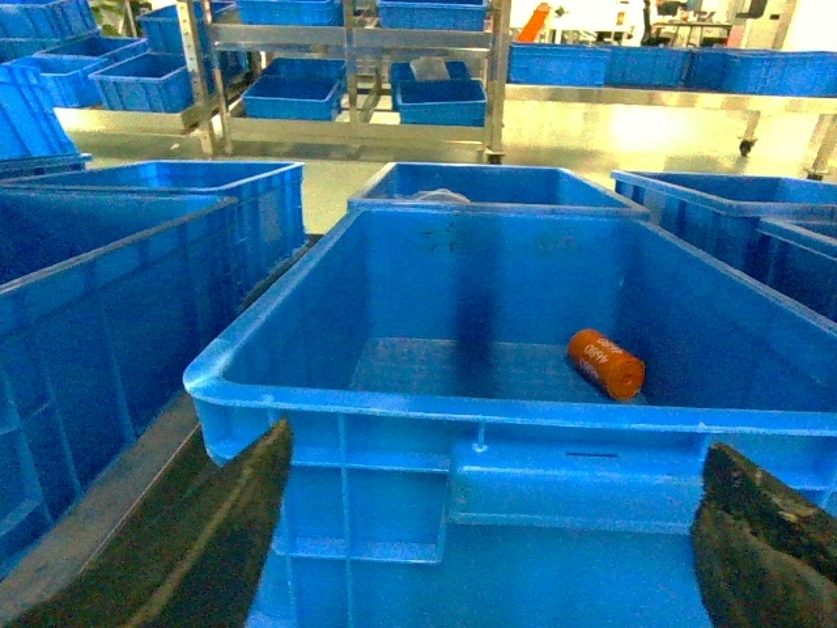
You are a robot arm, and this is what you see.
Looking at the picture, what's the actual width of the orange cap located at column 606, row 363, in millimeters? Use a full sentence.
Width-wise, the orange cap located at column 606, row 363 comes in at 43 millimeters.
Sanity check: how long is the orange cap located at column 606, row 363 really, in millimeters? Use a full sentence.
Based on the photo, the length of the orange cap located at column 606, row 363 is estimated at 87 millimeters.
